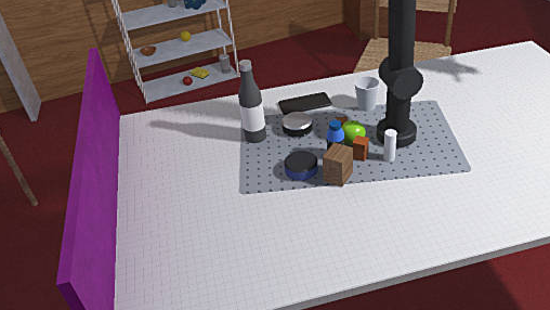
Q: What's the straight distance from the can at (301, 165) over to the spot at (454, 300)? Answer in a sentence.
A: The distance of the can at (301, 165) from the spot at (454, 300) is about 1.1 meters.
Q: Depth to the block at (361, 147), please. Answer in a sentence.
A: Seen from the camera, the block at (361, 147) lies at a depth of 1.3 meters.
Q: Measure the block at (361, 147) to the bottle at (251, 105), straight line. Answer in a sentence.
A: The 3D distance between the block at (361, 147) and the bottle at (251, 105) comes to 0.3 meters.
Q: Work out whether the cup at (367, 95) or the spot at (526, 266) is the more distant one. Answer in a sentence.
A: Comparing the spot at (526, 266) and the cup at (367, 95), the more distant object is the spot at (526, 266).
